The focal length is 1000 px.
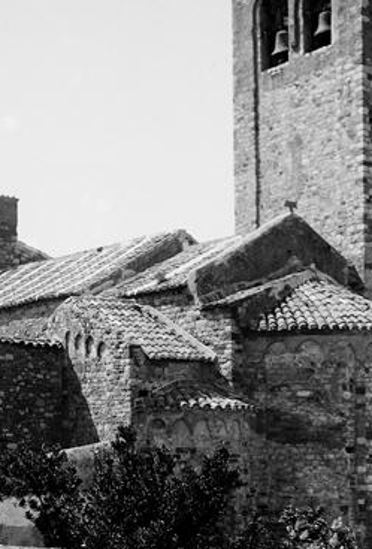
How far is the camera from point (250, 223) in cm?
1811

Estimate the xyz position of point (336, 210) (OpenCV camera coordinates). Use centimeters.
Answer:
(249, -105, 1682)

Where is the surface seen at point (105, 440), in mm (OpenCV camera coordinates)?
(-1103, 2270, 13583)

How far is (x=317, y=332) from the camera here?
46.9 ft

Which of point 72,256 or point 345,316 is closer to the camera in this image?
point 345,316

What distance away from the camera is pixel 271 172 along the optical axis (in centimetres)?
1789

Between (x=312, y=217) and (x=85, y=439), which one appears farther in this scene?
(x=312, y=217)

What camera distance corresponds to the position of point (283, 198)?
57.9ft

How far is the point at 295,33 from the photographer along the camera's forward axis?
1776cm

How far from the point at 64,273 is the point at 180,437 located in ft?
20.9

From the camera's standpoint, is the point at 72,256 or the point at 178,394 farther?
the point at 72,256

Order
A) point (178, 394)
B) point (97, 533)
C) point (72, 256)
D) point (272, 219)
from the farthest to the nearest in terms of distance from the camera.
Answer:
point (72, 256)
point (272, 219)
point (178, 394)
point (97, 533)

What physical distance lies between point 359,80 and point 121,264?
4946 mm

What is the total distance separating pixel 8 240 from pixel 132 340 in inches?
358

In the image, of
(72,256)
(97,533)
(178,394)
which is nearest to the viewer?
(97,533)

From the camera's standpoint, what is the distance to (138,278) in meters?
16.6

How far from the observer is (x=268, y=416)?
47.3ft

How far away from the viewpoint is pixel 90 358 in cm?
1414

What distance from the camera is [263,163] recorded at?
59.2 ft

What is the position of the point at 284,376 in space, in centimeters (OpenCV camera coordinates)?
(141, 146, 1440)

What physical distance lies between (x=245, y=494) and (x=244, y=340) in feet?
7.27

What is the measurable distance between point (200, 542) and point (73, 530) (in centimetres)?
128

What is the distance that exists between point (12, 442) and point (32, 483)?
10.5 feet
